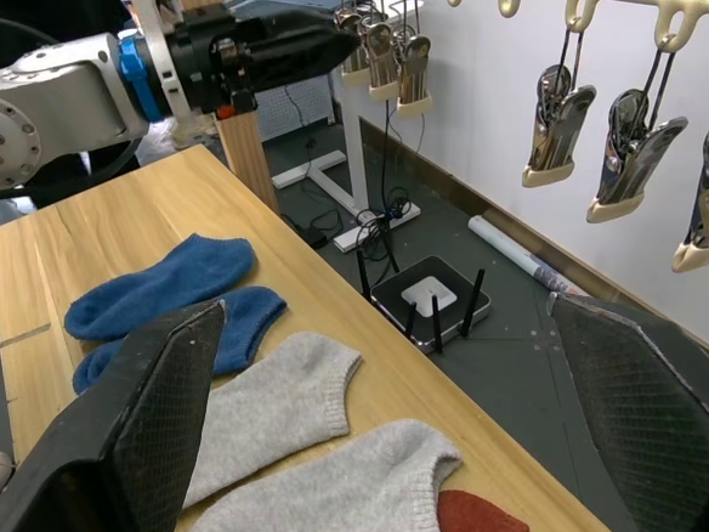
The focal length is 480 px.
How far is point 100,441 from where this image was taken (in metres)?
0.059

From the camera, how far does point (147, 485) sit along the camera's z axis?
67mm

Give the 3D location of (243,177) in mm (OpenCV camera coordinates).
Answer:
(-162, -129, 694)

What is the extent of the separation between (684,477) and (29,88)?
0.332 metres

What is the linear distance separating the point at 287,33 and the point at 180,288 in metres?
0.298

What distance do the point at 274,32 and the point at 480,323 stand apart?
44.04 inches

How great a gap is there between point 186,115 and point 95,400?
28.8 centimetres

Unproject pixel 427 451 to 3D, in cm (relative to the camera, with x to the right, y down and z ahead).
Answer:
(5.3, 13.3, 34.4)

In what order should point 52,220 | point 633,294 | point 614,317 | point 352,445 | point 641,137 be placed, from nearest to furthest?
point 614,317
point 641,137
point 352,445
point 52,220
point 633,294

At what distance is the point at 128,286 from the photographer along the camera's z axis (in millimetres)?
506

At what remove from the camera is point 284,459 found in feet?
1.188

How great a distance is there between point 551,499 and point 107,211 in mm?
630

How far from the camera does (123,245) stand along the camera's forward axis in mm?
597

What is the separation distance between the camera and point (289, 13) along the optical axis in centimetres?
30.6

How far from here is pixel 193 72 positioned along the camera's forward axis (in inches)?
11.72

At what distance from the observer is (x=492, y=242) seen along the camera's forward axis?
4.840 feet

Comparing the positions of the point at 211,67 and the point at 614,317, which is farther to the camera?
the point at 211,67

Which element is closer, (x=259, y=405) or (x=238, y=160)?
(x=259, y=405)

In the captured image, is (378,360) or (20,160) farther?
(378,360)

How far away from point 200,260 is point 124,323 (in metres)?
0.104

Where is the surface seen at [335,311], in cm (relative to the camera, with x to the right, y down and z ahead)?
(-1.8, 4.5, 47.1)

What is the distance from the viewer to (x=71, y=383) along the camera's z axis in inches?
17.59

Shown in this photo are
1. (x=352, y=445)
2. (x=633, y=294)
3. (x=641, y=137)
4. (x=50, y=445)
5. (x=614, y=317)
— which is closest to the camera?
(x=50, y=445)
